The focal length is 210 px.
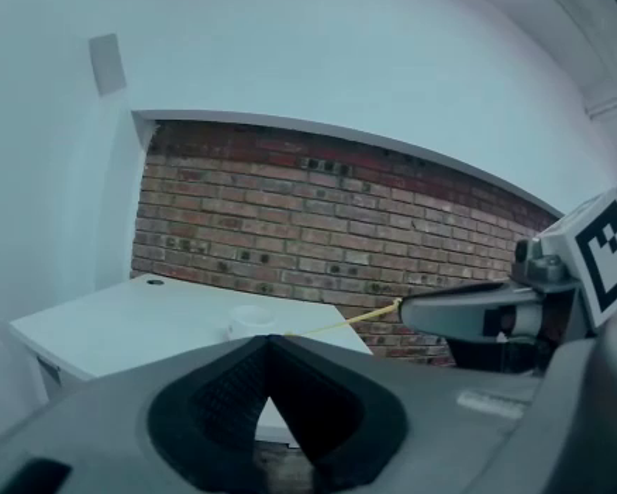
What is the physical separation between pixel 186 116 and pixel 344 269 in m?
0.86

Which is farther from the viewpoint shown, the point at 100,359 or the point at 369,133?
the point at 369,133

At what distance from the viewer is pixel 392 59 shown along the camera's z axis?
0.69 m

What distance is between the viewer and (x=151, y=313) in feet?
1.41

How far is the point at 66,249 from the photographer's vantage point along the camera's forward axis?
1.444ft

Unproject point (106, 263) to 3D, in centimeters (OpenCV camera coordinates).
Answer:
(-71.9, 7.2, 55.2)

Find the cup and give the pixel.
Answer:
(254,321)

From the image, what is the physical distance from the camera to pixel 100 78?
1.307ft

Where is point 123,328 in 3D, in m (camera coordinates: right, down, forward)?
(-0.376, 0.181, 0.325)

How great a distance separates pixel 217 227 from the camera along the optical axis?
0.76m

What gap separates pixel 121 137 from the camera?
0.52m

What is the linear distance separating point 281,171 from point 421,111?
24.02 inches

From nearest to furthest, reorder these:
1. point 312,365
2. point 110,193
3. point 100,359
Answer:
point 312,365 < point 100,359 < point 110,193

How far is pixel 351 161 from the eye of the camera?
0.84 m

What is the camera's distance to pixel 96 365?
20.6 centimetres

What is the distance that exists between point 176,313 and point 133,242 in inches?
18.45

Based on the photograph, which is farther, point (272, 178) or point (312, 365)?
point (272, 178)

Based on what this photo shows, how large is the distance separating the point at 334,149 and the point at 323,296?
58.8 centimetres
